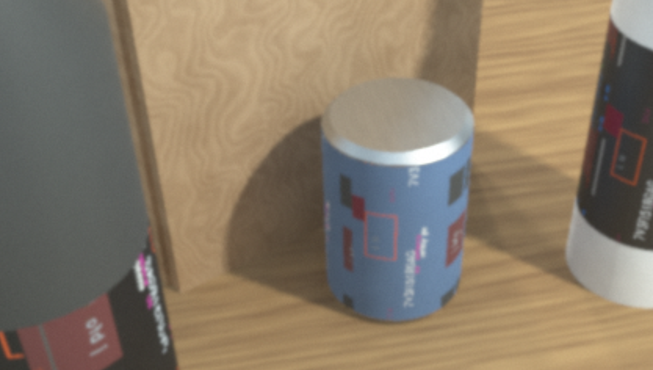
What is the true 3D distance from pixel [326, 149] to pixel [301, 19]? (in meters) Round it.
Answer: 0.07 metres
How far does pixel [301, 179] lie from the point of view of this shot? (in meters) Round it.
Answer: 0.53 metres
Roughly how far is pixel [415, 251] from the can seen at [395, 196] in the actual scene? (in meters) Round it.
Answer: 0.04 metres
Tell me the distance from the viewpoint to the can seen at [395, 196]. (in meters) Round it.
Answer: 0.44 metres
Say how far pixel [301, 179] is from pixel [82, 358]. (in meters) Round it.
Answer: 0.25 metres
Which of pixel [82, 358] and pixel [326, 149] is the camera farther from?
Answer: pixel [326, 149]
